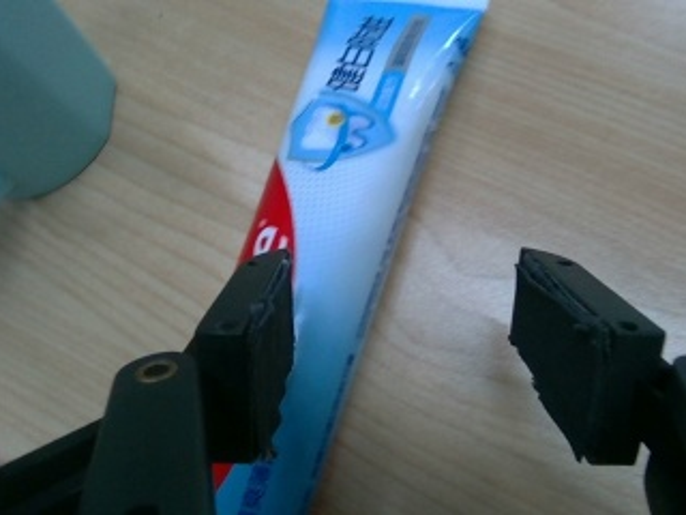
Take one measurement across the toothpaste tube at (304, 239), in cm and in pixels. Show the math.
True span ≈ 4.0 cm
Edge pixels: (253, 221), (386, 268)
Span in pixels = √((386 - 253)² + (268 - 221)²) = 141 px
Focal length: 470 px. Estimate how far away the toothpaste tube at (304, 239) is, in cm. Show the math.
Depth = focal length × true span / span in pixels = 470 × 4.0 / 141 = 13.3 cm
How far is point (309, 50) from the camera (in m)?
0.18
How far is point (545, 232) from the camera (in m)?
0.14
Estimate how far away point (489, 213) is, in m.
0.14
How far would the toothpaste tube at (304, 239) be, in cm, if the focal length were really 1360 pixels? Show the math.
Depth = focal length × true span / span in pixels = 1360 × 4.0 / 141 = 38.6 cm
